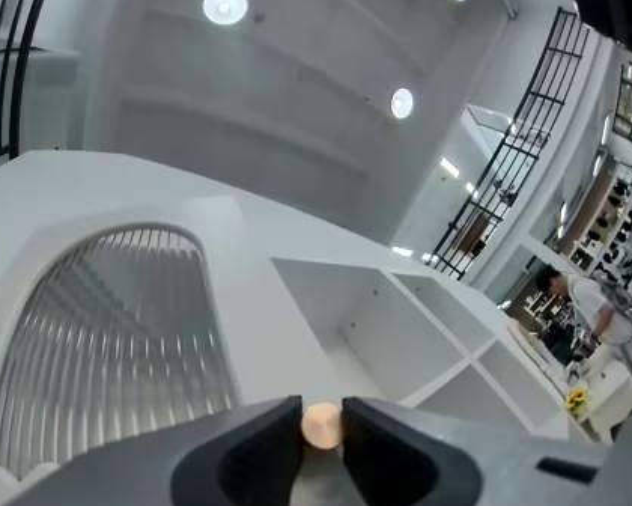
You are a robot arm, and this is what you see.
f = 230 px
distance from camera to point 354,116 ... 4.5 m
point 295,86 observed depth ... 3.8 m
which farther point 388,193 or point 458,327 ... point 388,193
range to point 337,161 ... 5.0 m
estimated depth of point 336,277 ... 0.5 m
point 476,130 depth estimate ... 5.1 m
